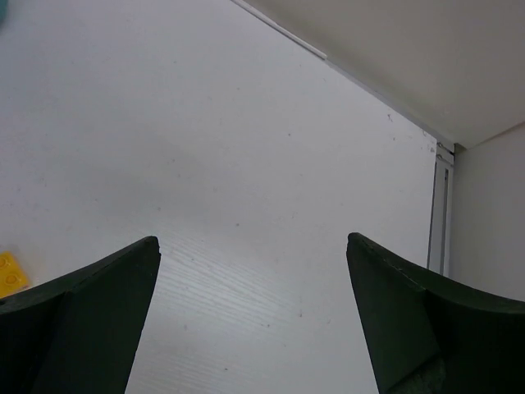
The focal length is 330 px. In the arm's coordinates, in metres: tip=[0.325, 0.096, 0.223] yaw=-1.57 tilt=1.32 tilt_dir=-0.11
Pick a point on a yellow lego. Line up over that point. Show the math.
Yellow lego: at (13, 278)
Spot straight below the gripper: (179, 297)
Offset right in the picture ≈ -0.134 m
Offset up in the picture ≈ 0.005 m
Picture right, in the arm's axes = (cos(yaw), sin(yaw)) = (cos(-1.57), sin(-1.57)) = (0.001, -1.000)
Picture up, in the arm's axes = (-sin(yaw), cos(yaw)) = (1.000, 0.001)
Move = offset right × picture right + offset up × picture up = -0.134 × (0.001, -1.000) + 0.005 × (1.000, 0.001) = (0.005, 0.134) m
New position = tip + move = (0.325, 0.096) + (0.005, 0.134) = (0.330, 0.230) m
Length of the move = √(0.005² + 0.134²) = 0.134 m
Lined up before moving (within 0.02 m)? 0.134 ≥ 0.02, so no
